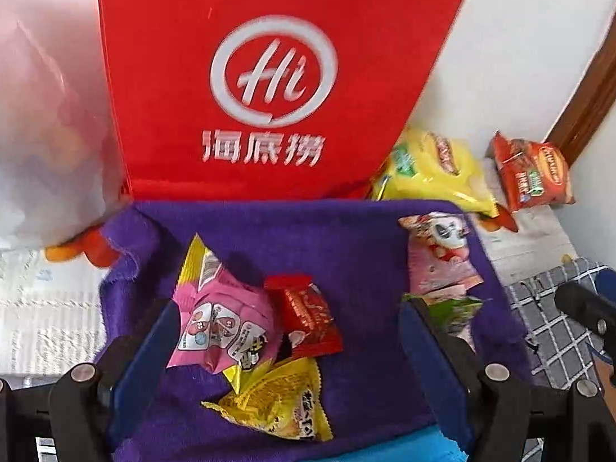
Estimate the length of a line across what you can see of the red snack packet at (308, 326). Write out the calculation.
Actual span: about 6.6 cm
Endpoints: (288, 275), (320, 355)
Apparent span = sqrt((320 - 288)^2 + (355 - 275)^2) = 86 px
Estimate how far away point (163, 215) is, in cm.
27.9
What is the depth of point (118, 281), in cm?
22.7
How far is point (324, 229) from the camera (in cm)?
32.6
